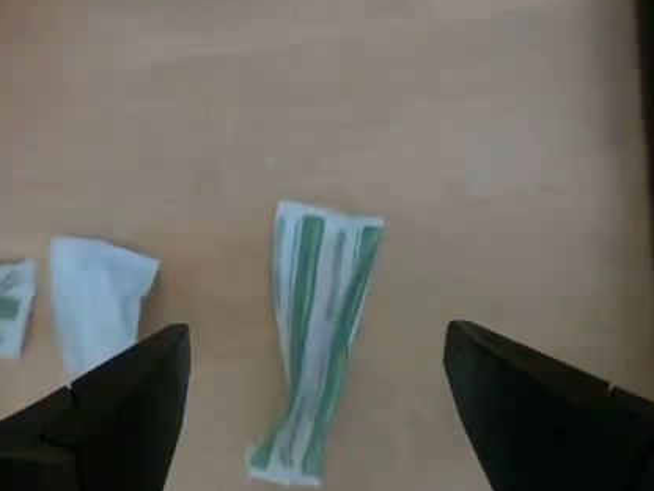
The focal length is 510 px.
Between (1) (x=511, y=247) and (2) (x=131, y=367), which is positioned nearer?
(2) (x=131, y=367)

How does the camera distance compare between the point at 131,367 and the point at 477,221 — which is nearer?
the point at 131,367

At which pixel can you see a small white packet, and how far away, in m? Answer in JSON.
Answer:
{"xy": [95, 301], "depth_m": 0.154}

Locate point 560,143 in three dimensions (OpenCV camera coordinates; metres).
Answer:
(0.072, -0.031, 0.168)

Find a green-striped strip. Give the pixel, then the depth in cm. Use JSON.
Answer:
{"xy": [315, 334], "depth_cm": 16.5}

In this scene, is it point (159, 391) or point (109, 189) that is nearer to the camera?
point (159, 391)

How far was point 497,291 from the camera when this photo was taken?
0.170 m

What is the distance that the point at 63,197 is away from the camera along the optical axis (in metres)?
0.153

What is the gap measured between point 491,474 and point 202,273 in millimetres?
101

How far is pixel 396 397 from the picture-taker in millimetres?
170

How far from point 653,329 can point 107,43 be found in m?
0.196

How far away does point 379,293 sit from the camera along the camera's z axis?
166mm

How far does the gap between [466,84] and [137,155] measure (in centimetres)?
10.4

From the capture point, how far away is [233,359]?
0.534 feet

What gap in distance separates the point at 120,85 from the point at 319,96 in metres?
0.062

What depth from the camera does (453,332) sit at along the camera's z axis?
0.106 m

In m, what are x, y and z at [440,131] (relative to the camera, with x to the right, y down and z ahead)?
(0.035, -0.035, 0.164)

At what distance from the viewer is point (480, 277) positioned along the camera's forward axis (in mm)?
169

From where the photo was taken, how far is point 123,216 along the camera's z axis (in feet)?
0.509
